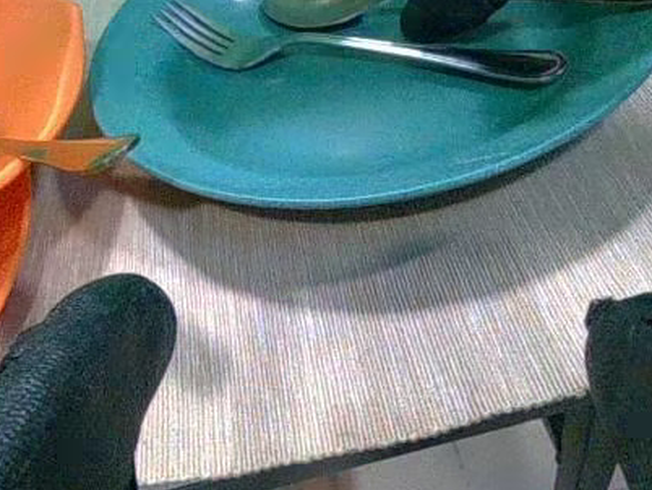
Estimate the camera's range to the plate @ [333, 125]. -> about 0.258 m
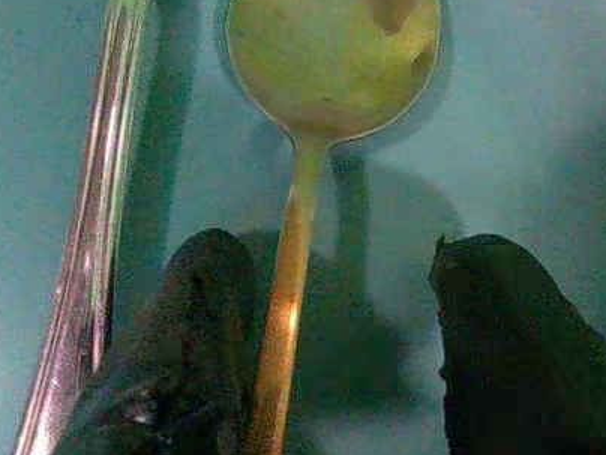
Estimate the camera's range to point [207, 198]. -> about 0.109 m
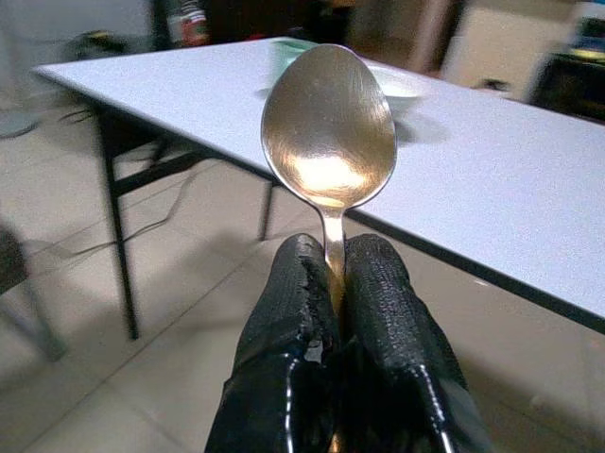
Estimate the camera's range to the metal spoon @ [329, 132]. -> about 0.123 m
